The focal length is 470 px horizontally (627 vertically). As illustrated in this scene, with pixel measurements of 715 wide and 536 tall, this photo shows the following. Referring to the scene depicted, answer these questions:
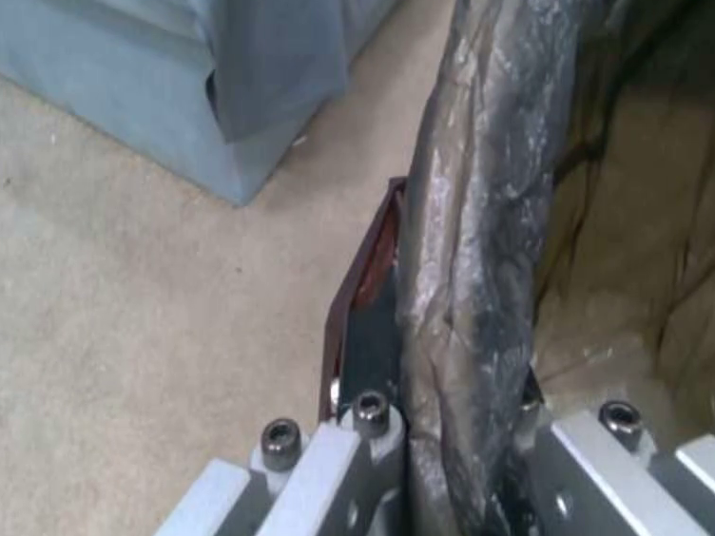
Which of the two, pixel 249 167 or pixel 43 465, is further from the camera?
pixel 249 167

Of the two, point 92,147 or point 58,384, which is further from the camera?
point 92,147

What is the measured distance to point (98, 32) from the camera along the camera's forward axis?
1.563 ft

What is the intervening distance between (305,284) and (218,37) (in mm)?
232

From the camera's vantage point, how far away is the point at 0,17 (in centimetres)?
53.3

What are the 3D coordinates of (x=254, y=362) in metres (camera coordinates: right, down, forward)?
(-0.107, 0.074, 0.486)

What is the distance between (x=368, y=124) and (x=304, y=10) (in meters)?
0.28

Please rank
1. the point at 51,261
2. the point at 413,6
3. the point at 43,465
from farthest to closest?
1. the point at 413,6
2. the point at 51,261
3. the point at 43,465

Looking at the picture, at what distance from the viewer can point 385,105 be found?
690 mm

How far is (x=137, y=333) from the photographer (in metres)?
0.48

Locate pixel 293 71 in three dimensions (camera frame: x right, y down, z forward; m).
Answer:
(-0.060, -0.137, 0.440)

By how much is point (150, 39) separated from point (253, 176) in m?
0.16

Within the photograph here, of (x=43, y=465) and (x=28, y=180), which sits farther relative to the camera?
(x=28, y=180)

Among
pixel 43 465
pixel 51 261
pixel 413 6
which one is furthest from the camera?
pixel 413 6

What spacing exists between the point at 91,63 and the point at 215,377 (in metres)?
0.29

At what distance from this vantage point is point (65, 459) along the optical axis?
40.6 cm

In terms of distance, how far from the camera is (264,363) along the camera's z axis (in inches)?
19.18

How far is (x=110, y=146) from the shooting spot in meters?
0.59

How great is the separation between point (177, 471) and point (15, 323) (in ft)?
0.63

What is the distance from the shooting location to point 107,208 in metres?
0.54

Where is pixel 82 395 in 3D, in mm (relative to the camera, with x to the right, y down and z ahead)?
(-254, 89, 436)

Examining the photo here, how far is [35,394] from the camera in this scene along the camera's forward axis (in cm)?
42.5

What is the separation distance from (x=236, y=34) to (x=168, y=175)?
0.26m
